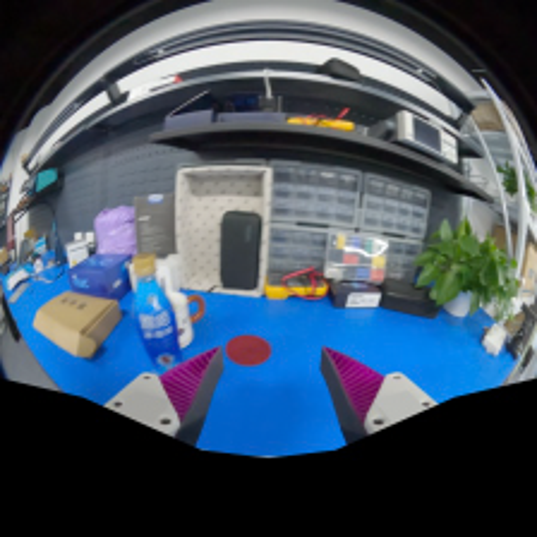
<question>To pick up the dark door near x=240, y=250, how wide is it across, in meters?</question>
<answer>Somewhere near 0.096 m.</answer>
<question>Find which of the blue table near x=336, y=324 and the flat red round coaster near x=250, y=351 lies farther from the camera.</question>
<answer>I think the blue table.</answer>
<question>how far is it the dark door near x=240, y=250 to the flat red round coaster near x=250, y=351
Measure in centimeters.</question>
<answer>Roughly 26.4 cm.</answer>
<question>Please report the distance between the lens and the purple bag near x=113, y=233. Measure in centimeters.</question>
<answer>Its depth is about 55.6 cm.</answer>
